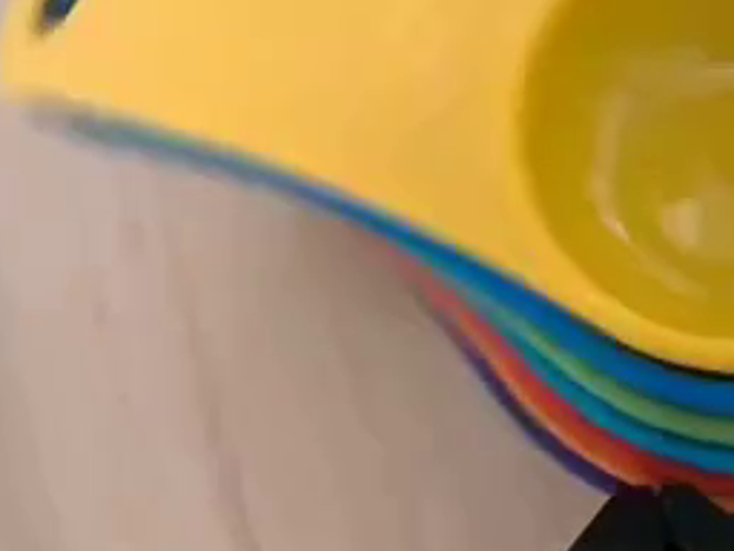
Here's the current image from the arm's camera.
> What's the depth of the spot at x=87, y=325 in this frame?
18.4 cm
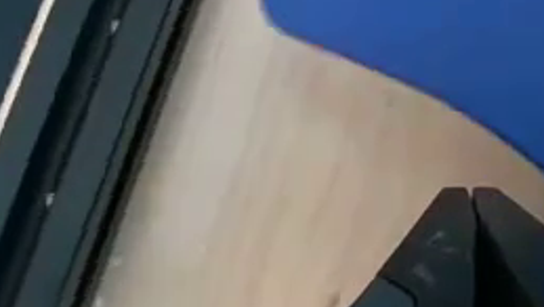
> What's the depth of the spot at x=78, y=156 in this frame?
12.1 cm
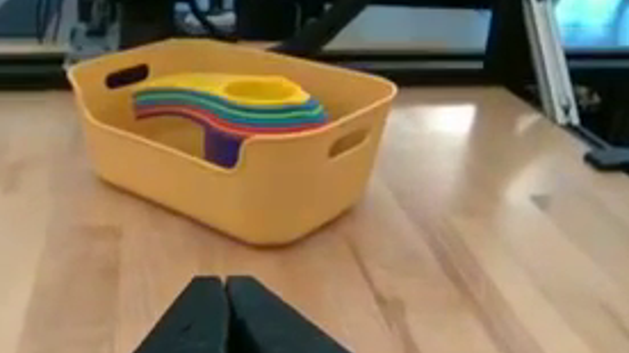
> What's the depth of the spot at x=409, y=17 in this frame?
99.8 cm
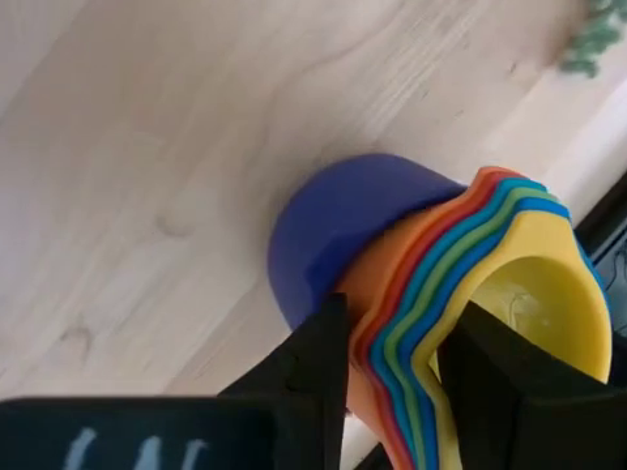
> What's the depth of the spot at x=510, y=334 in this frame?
7.5 cm
